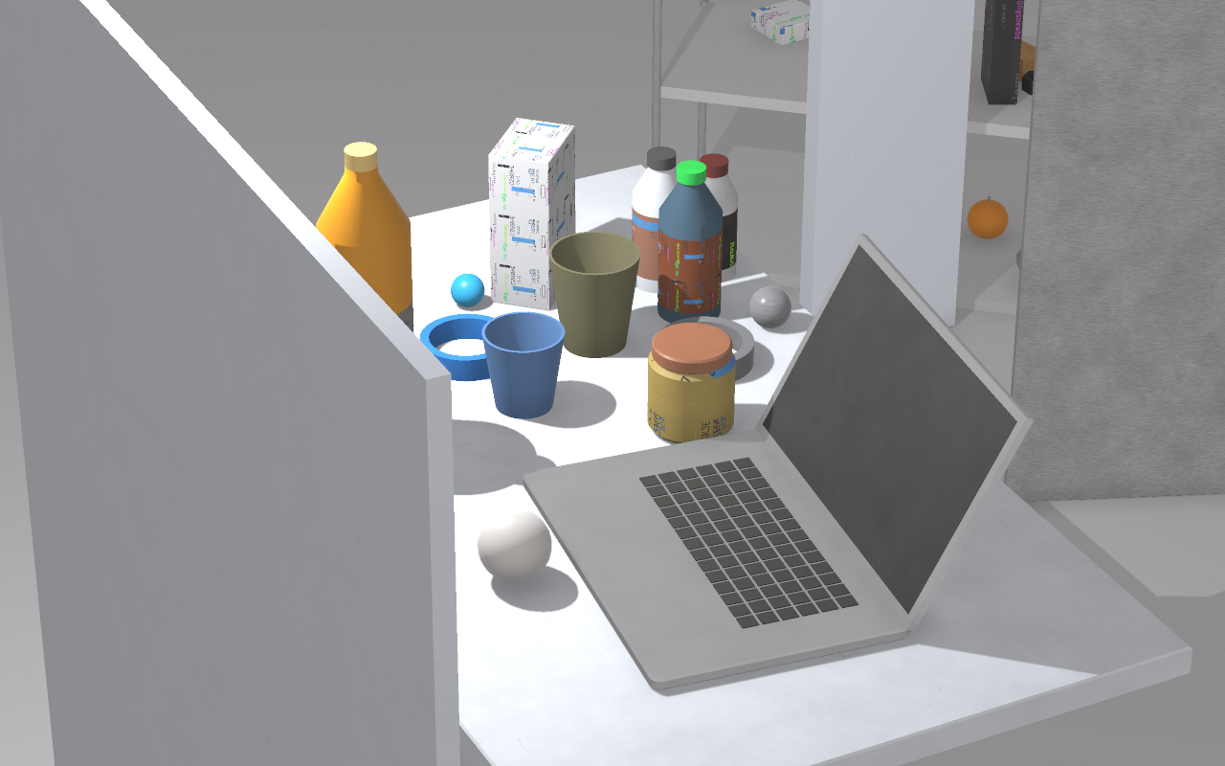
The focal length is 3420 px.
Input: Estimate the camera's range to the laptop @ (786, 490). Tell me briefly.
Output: About 3.20 metres.
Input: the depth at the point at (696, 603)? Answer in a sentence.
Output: The depth is 3.04 metres.
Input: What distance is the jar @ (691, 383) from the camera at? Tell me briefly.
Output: About 3.25 metres from the camera.
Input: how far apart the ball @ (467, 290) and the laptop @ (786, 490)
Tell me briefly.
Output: Looks like 0.48 metres.
